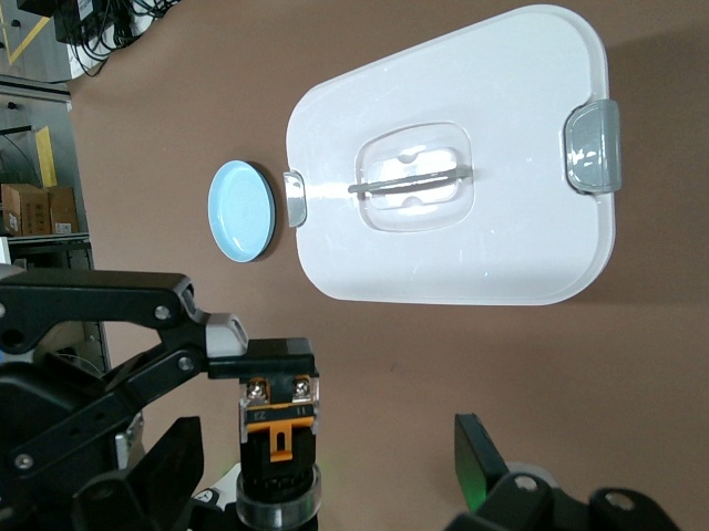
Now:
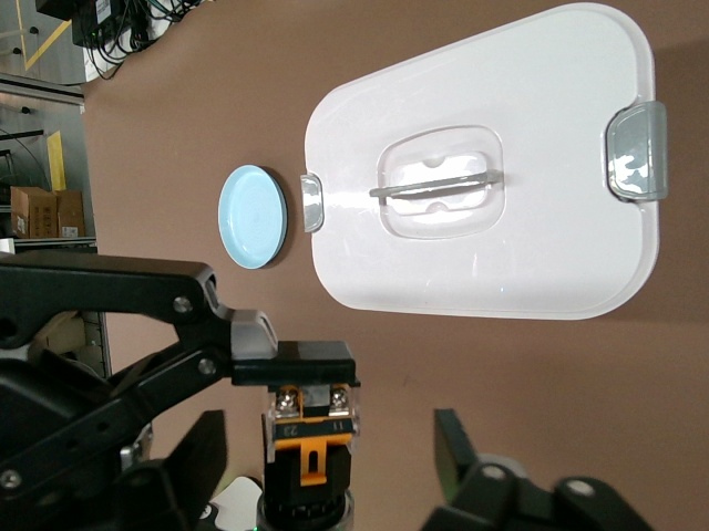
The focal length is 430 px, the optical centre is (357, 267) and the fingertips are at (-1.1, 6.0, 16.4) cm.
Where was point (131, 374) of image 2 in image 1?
[122, 372]
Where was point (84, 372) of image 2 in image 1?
[82, 371]
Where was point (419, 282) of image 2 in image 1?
[397, 273]
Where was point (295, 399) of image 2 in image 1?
[263, 389]
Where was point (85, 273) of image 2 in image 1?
[79, 289]
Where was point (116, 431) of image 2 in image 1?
[111, 420]
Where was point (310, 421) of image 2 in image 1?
[277, 407]
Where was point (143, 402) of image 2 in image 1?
[132, 395]
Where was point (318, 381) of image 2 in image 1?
[282, 373]
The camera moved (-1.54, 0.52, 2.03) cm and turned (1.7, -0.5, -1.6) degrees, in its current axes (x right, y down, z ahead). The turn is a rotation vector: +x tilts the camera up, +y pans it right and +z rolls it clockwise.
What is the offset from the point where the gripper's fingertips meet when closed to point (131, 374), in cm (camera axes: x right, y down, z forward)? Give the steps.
Same point in image 1: (122, 372)
Lens distortion: small
Corrected for the turn = (122, 372) rotated by (-1.7, 0.5, 1.6) degrees = (122, 378)
Shift in x = 122 - 131 = -9 px, too small to triangulate
Estimated depth ≈ 19.5 cm
Right of the camera = (x - centre x) × depth / focal length = (131 - 357) × 19.5 / 430 = -10.2 cm
Down from the camera = (y - centre y) × depth / focal length = (374 - 267) × 19.5 / 430 = 4.9 cm
Offset = (right, down, depth) - fingertips = (-10.2, 4.9, 19.5) - (-1.1, 6.0, 16.4) = (-9.1, -1.1, 3.1) cm
Would the fingertips close on that exact spot? no
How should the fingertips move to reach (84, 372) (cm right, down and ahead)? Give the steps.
Same point in image 1: (82, 371)
Lens distortion: small
Corrected for the turn = (82, 371) rotated by (-1.7, 0.5, 1.6) degrees = (82, 376)
Shift in y = 376 - 372 = 4 px, too small to triangulate
Estimated depth ≈ 19.8 cm
Right of the camera = (x - centre x) × depth / focal length = (84 - 357) × 19.8 / 430 = -12.6 cm
Down from the camera = (y - centre y) × depth / focal length = (372 - 267) × 19.8 / 430 = 4.8 cm
Offset = (right, down, depth) - fingertips = (-12.6, 4.8, 19.8) - (-1.1, 6.0, 16.4) = (-11.5, -1.2, 3.4) cm
Would the fingertips close on that exact spot? no
